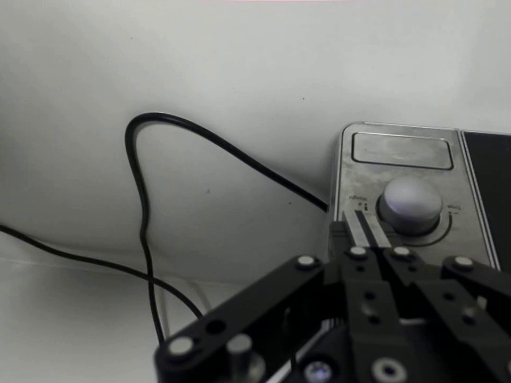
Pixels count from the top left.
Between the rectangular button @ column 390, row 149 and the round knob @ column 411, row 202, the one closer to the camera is the round knob.
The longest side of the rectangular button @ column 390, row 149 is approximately 2 in.
